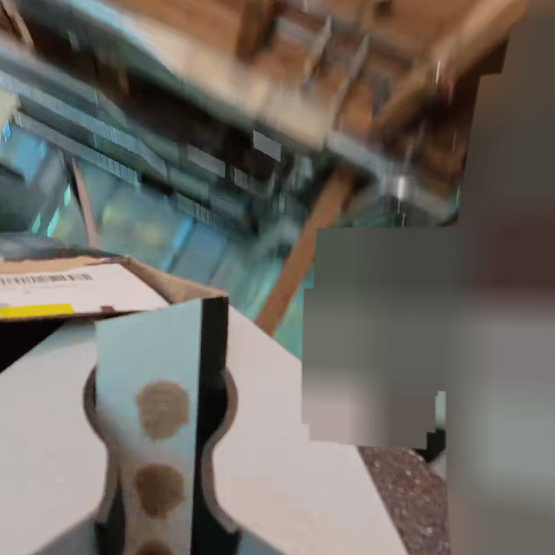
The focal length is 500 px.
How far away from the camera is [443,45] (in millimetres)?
3665

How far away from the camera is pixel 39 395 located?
0.273 feet

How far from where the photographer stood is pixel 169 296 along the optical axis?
0.355 ft

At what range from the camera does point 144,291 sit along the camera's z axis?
10.7 cm

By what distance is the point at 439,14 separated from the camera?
11.984 feet

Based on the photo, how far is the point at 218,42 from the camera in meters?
4.385

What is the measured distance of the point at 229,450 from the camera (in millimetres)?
80

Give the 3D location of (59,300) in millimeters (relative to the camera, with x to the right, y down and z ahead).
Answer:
(-47, 5, 98)

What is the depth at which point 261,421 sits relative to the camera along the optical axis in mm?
87

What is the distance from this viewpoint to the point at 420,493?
0.078 meters
